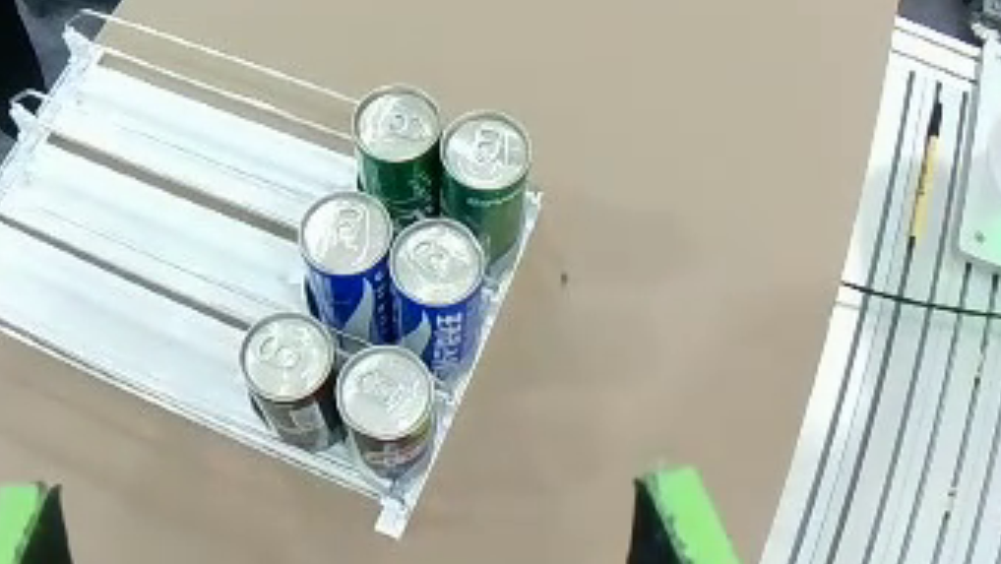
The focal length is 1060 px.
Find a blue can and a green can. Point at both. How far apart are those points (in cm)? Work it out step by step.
Blue can: pixel (344, 237), depth ~ 57.7 cm
Green can: pixel (482, 149), depth ~ 59.8 cm
Gap in the image plane ~ 9.2 cm
Depth gap = 59.8 - 57.7 = 2.1 cm
Total distance = sqrt(gap in the image plane**2 + depth gap**2) = sqrt(9.2**2 + 2.1**2) = 9.4 cm
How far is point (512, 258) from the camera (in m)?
0.69
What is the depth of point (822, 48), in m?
0.79
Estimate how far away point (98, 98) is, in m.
0.79
